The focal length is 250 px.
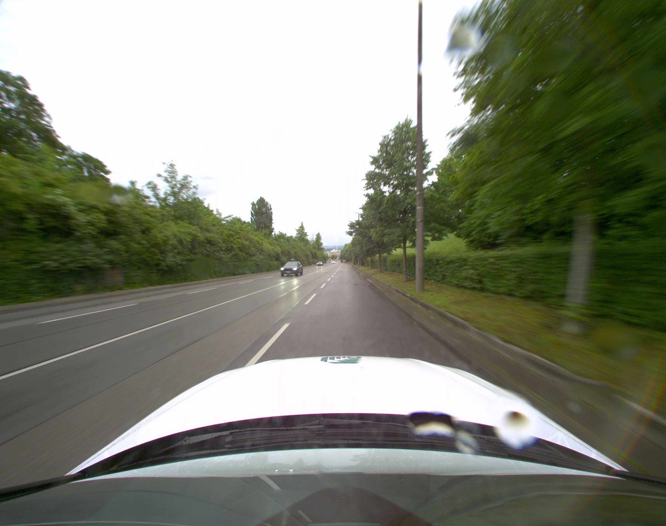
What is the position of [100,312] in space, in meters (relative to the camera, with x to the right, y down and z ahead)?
(-7.73, 1.63, 8.12)

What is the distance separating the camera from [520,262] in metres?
5.42

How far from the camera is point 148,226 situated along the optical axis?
16.4m

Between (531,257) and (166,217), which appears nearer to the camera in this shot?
(531,257)

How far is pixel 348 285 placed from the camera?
16.6 meters

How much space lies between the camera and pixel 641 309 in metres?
3.36

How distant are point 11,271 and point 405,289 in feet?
47.7

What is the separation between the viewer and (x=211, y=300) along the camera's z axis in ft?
34.5

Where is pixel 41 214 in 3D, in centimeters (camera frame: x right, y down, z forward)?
(-1224, -193, 1030)

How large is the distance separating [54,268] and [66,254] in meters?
0.70

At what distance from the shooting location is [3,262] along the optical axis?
8835 millimetres

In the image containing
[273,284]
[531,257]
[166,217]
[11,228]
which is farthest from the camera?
[166,217]

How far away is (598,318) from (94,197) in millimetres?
18848

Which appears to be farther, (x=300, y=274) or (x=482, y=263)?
(x=300, y=274)

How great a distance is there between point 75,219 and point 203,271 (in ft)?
33.4

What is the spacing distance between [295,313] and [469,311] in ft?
15.5

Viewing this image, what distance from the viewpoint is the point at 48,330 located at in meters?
5.87

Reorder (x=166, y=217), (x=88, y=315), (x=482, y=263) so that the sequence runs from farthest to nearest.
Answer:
(x=166, y=217), (x=88, y=315), (x=482, y=263)

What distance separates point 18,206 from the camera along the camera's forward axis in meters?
9.43

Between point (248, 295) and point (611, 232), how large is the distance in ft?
43.9

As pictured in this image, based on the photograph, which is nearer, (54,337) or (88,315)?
(54,337)

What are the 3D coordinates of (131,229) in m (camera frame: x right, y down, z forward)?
(-12.52, -1.89, 15.13)

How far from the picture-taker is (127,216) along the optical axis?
560 inches
